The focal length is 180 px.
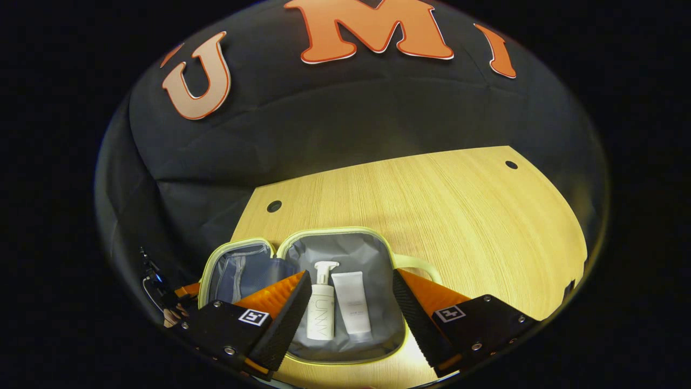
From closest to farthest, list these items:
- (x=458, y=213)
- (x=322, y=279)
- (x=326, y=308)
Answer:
(x=326, y=308) → (x=322, y=279) → (x=458, y=213)

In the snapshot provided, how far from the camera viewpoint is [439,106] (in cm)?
35.6

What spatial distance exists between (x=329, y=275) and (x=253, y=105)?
46.4 centimetres

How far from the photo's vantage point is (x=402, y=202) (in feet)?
1.406

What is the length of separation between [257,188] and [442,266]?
2.178ft

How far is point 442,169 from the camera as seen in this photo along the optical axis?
1.574ft

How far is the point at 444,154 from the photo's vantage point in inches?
20.90

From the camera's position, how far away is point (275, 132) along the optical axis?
0.403 m

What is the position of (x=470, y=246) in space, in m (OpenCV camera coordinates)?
(0.269, 0.114, 0.290)

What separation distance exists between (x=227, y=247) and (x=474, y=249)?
56.4 cm

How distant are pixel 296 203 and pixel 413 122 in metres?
0.437

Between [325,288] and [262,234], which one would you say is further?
[262,234]

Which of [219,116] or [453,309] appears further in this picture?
[219,116]

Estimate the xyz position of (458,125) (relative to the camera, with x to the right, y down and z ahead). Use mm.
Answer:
(351, -263, 411)

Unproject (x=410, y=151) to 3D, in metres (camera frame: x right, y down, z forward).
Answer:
(0.210, -0.179, 0.514)

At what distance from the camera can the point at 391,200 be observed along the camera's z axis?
442 mm

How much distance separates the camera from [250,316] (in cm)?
6.2

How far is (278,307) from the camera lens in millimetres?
85

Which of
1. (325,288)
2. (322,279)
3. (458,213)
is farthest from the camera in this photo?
(458,213)

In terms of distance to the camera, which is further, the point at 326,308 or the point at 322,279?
the point at 322,279

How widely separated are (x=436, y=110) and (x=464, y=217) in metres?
0.330

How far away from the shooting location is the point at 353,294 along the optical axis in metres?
0.263

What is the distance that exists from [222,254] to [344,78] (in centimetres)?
54.5
